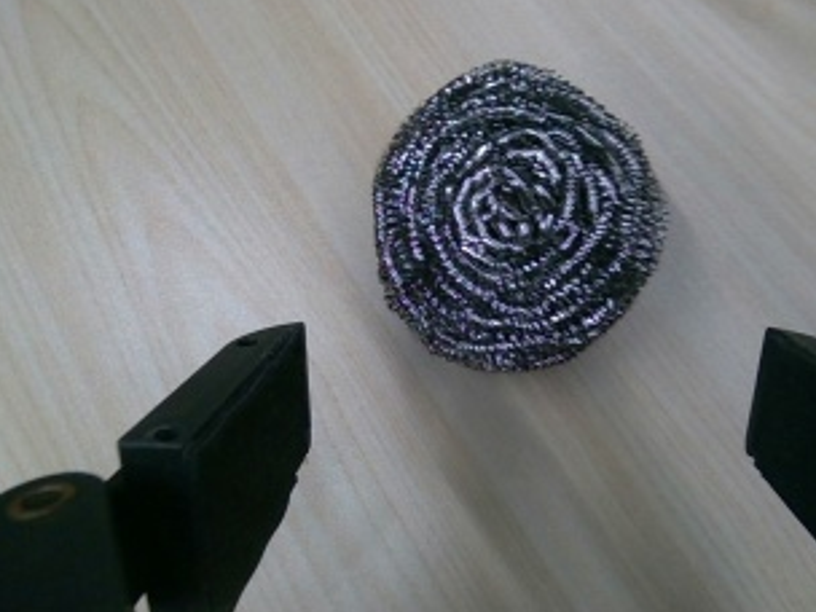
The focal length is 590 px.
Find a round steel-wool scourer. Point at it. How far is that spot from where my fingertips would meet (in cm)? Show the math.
Where the fingertips would meet: at (517, 345), depth: about 11.2 cm
Round steel-wool scourer: at (522, 199), depth: about 10.8 cm
Forward = object depth - fingertip depth = 10.8 - 11.2 = -0.4 cm
Right of the fingertips: about 0.1 cm
Down from the fingertips: about -2.7 cm
Distance = sqrt(forward^2 + right^2 + down^2) = sqrt((-0.4)^2 + 0.1^2 + (-2.7)^2) = 2.7 cm
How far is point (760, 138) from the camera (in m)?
0.146
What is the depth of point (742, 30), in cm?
15.1
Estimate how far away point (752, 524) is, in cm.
13.2
